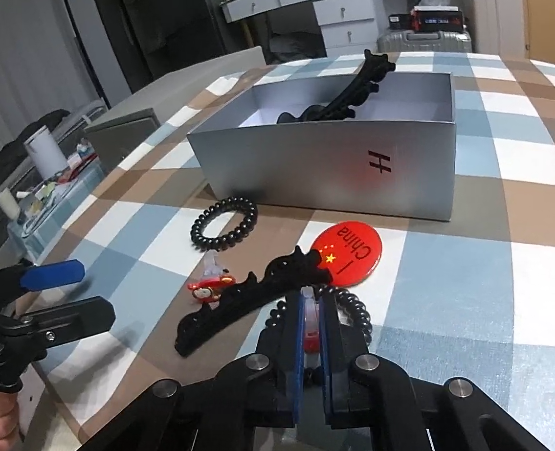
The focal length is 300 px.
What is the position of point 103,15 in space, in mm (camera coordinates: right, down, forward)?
(-1682, -1899, 1939)

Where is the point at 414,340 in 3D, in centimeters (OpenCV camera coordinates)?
(6.0, 5.2, 11.7)

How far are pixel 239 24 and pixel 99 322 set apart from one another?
2211 mm

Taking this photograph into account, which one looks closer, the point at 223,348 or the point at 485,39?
the point at 223,348

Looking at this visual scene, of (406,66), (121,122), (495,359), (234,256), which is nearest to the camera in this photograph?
(495,359)

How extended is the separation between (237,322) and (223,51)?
2.085m

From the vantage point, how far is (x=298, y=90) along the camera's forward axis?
0.246 m

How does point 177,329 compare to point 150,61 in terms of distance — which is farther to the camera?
point 150,61

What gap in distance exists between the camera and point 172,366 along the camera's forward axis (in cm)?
14.6

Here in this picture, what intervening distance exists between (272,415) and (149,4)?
2.615 m

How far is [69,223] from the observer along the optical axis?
1.110 feet

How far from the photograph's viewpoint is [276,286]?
0.484 feet

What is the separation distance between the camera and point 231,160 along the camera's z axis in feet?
0.683

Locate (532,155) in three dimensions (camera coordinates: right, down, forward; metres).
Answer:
(0.202, -0.057, 0.173)

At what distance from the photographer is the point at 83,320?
0.120 m

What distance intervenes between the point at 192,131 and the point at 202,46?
2.078 m

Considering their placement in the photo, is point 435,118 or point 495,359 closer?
point 495,359

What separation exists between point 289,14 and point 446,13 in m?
1.252

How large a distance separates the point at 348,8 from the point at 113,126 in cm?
141.8

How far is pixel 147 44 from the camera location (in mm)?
2046

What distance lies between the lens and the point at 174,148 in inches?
15.39

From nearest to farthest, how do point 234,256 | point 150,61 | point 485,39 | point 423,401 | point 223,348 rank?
point 423,401 < point 223,348 < point 234,256 < point 485,39 < point 150,61

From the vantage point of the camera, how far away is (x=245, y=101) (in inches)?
10.26
